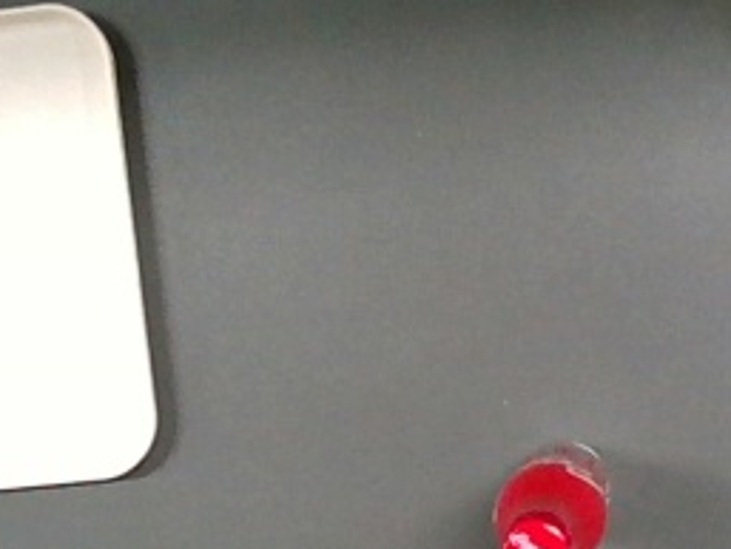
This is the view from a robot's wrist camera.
> camera to the bottle distance pls
Don't guess: give "n/a" if it isn't shown.
Around 44.8 cm.
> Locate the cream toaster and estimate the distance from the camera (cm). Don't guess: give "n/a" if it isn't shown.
n/a
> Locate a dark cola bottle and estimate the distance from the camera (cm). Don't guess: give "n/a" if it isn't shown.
n/a
